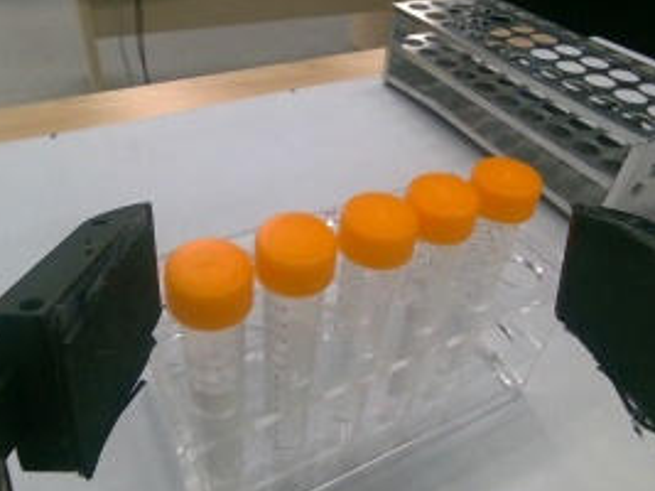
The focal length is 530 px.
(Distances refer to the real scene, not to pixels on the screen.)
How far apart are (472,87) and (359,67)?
192 millimetres

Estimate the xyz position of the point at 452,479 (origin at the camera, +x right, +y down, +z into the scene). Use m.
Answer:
(0.049, 0.091, 0.213)

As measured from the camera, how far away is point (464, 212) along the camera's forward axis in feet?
0.477

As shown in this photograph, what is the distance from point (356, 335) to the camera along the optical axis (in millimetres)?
164

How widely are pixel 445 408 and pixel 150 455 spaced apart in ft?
0.390

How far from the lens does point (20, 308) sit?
6.4 cm

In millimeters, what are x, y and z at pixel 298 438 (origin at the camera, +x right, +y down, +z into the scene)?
(-10, 62, 172)

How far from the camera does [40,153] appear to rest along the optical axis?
0.361 meters

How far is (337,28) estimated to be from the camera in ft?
8.470

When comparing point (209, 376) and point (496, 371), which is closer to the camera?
point (209, 376)

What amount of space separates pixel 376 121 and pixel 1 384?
0.394 m

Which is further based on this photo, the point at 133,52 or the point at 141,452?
the point at 133,52

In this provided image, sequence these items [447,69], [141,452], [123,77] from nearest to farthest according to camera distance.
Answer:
[141,452] < [447,69] < [123,77]

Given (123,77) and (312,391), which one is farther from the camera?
(123,77)

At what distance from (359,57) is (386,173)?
0.255m

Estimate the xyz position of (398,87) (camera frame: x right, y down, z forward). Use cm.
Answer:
(6.2, -13.8, 46.1)

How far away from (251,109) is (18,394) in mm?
389

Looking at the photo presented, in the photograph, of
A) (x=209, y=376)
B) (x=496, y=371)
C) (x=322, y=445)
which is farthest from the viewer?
(x=496, y=371)

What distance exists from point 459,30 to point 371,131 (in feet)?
0.321

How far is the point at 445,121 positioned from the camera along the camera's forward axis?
0.436 metres

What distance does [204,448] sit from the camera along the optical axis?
0.484 ft

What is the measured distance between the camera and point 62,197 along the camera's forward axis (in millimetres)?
325

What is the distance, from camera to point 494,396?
24.2 centimetres
